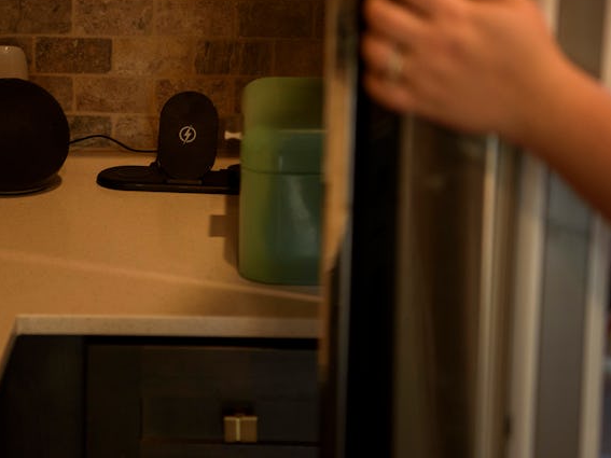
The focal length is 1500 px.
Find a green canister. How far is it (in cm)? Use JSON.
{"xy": [281, 180], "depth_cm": 146.1}
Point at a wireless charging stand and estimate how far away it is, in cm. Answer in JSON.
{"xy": [180, 153], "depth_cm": 176.8}
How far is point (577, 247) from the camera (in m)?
1.057
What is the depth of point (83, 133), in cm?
196.0
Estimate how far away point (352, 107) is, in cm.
106.9
